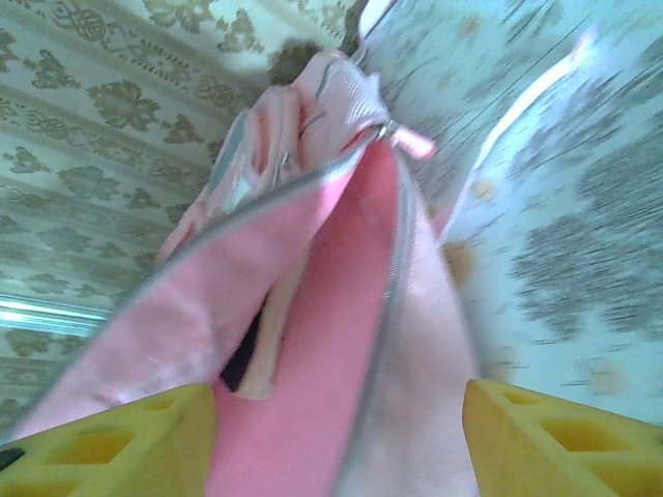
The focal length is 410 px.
Question: Where along the depth axis is pixel (x=588, y=200), counting from the camera? I need it in inches. Tell me briefly.
Answer: Along the camera's viewing axis, pixel (x=588, y=200) is 7.6 in out.

Question: Where along the depth axis is pixel (x=637, y=210), counting from the camera? I need it in inches. Tell me briefly.
Answer: Along the camera's viewing axis, pixel (x=637, y=210) is 6.9 in out.

Question: Where along the depth axis is pixel (x=44, y=50), counting from the camera? I need it in inches. Tell me briefly.
Answer: Along the camera's viewing axis, pixel (x=44, y=50) is 15.2 in out.

Question: Where along the depth axis is pixel (x=111, y=250), counting from the camera? I need it in inches. Tell me briefly.
Answer: Along the camera's viewing axis, pixel (x=111, y=250) is 25.4 in out.

